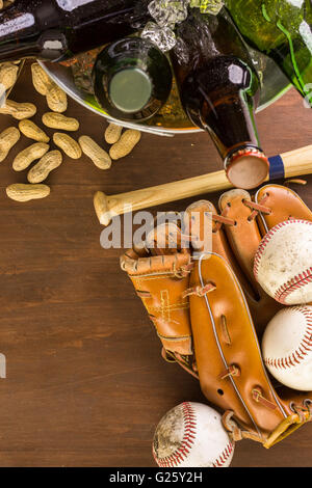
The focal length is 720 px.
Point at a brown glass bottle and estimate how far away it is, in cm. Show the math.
Position in the image: (221, 91)
Endpoints: (193, 10), (252, 187)
Span in the image = √((252 − 193)² + (187 − 10)²) = 187 px
Physical span ≈ 14.2 cm
Distance = focal length × physical span / span in the image = 720 × 14.2 / 187 = 54.7 cm
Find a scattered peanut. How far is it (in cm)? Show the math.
Position in the image: (27, 191)
Endpoints: (6, 192), (49, 191)
Span in the image = √((49 − 6)² + (192 − 191)²) = 43 px
Physical span ≈ 4.4 cm
Distance = focal length × physical span / span in the image = 720 × 4.4 / 43 = 73.7 cm
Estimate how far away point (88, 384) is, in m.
0.768
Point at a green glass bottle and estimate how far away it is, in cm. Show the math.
Position in the image: (132, 79)
Endpoints: (131, 37), (132, 120)
Span in the image = √((132 − 131)² + (120 − 37)²) = 83 px
Physical span ≈ 6.2 cm
Distance = focal length × physical span / span in the image = 720 × 6.2 / 83 = 53.8 cm
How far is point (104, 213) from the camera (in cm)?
73.7
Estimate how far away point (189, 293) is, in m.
0.701
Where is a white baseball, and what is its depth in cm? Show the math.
Position in the image: (191, 438)
Endpoints: (154, 435), (233, 442)
Span in the image = √((233 − 154)² + (442 − 435)²) = 79 px
Physical span ≈ 7.7 cm
Distance = focal length × physical span / span in the image = 720 × 7.7 / 79 = 70.2 cm
